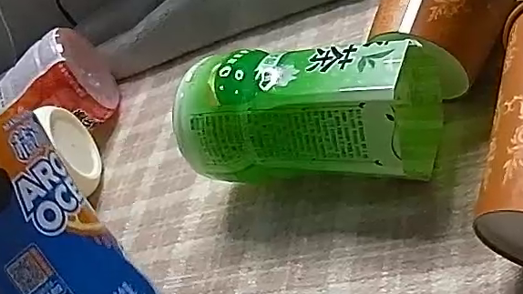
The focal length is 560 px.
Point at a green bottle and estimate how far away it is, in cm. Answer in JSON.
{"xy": [361, 106], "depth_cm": 21.0}
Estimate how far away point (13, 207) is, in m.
0.188
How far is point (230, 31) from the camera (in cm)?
39.2
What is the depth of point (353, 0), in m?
0.353
